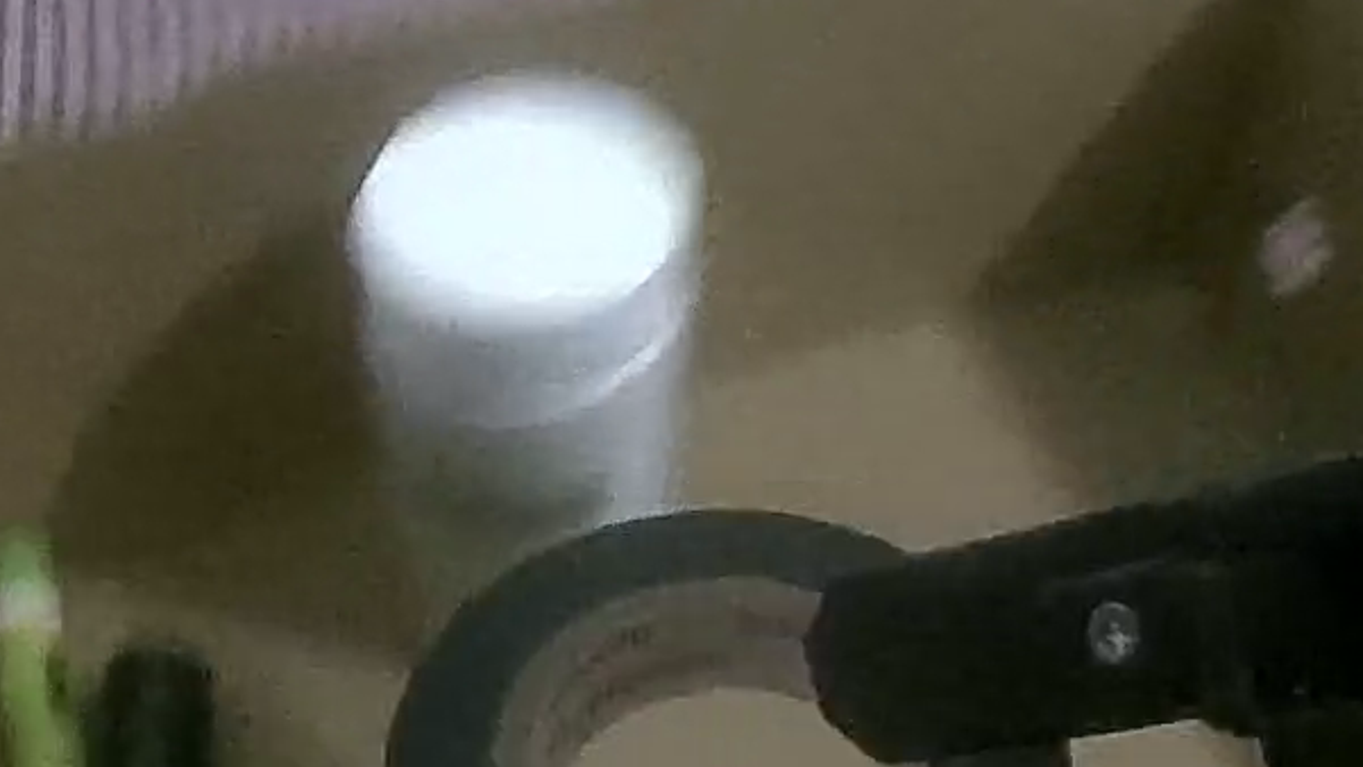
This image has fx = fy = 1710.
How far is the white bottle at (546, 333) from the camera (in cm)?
26.5
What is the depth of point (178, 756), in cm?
29.5
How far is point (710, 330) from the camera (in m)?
0.360
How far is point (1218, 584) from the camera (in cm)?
11.1
